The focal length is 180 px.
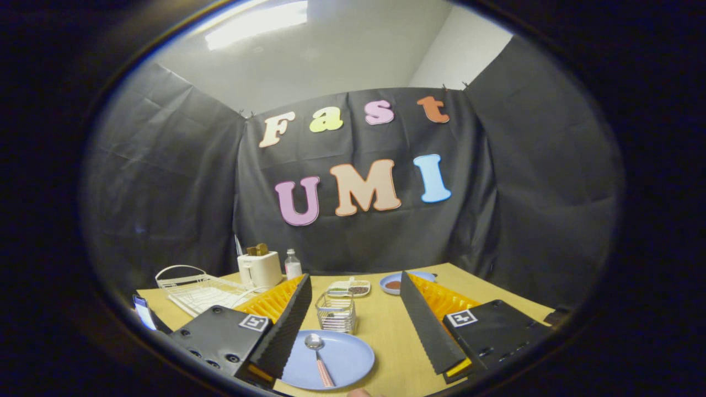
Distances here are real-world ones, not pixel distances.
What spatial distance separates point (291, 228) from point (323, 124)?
0.802 meters

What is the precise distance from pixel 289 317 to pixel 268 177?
1.162 metres

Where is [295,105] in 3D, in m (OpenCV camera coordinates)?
(-0.488, -0.898, 1.148)

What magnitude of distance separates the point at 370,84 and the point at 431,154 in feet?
4.631

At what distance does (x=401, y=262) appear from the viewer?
0.884m

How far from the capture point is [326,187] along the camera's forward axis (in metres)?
1.015

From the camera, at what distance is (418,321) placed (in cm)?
9.1

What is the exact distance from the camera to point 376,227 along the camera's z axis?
944 millimetres

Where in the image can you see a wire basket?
[337, 311]

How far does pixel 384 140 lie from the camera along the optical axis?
1.006 m

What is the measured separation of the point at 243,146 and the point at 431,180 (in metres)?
1.307

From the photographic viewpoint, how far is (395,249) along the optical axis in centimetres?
90.8

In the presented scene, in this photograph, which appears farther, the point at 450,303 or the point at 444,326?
the point at 450,303

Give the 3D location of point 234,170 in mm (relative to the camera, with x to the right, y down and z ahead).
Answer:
(-875, -285, 1049)

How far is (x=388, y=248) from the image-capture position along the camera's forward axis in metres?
0.919

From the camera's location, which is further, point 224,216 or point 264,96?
point 264,96

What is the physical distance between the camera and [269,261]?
646mm

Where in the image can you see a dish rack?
(201, 289)

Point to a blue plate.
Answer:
(342, 361)

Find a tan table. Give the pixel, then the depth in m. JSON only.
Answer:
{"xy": [397, 336], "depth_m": 0.271}

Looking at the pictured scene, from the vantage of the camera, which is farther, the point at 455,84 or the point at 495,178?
the point at 455,84
